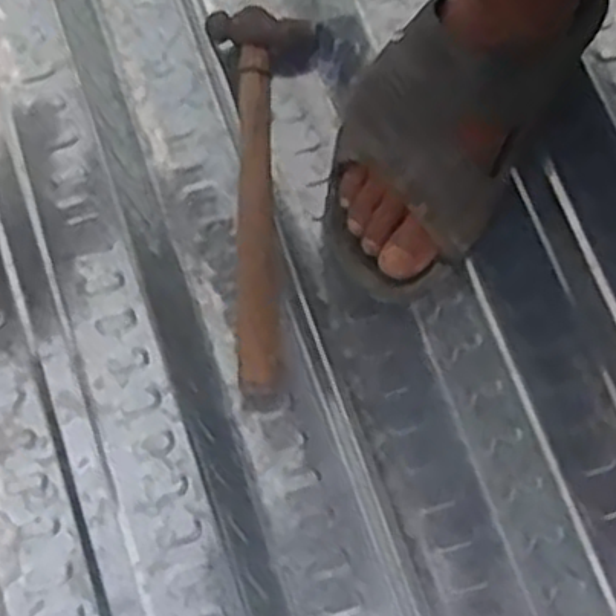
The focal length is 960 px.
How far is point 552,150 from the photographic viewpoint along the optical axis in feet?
2.08

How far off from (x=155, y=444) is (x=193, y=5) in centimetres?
34.2

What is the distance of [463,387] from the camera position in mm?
614

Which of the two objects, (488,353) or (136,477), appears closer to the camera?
(136,477)

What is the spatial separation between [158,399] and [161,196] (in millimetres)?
165

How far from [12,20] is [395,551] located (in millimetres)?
421

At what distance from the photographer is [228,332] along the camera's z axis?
631mm

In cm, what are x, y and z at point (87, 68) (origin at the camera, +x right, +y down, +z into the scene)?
(-14.9, -16.1, 65.4)

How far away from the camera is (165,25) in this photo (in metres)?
0.70

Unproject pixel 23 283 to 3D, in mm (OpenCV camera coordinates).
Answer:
(-173, -15, 578)

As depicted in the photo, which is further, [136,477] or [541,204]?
[541,204]

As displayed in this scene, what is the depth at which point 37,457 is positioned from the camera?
1.766ft

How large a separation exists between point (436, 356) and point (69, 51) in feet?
1.03

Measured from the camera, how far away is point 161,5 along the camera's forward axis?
0.71m

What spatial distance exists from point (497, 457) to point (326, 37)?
31.6 cm

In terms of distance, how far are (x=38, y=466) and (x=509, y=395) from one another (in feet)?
0.92

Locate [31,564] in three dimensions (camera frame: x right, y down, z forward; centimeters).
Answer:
(-15.4, 14.3, 51.9)

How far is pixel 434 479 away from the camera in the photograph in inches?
23.87

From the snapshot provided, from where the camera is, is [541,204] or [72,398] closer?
[72,398]

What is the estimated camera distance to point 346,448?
1.985 feet

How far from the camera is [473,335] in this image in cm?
60.9
